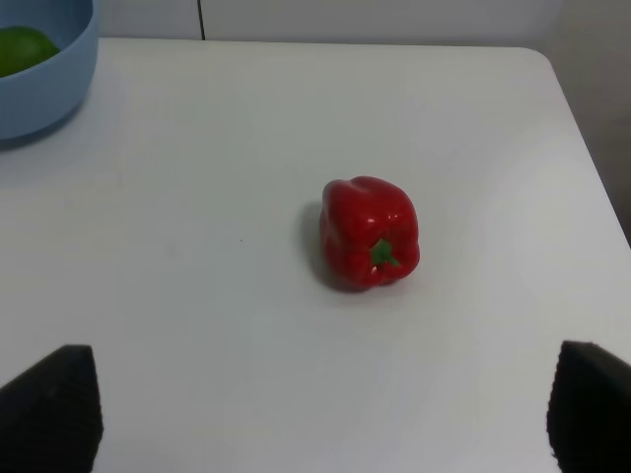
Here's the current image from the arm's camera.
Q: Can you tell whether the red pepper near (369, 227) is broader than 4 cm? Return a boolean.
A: True
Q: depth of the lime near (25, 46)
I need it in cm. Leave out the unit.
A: 51.8
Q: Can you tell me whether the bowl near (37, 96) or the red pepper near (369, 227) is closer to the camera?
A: red pepper
